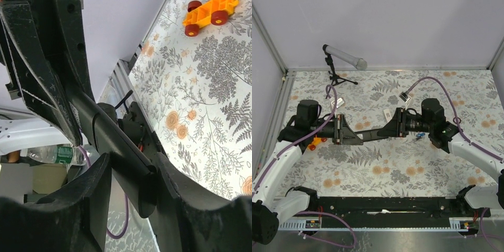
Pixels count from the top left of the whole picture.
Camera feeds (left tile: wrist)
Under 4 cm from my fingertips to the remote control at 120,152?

Yes

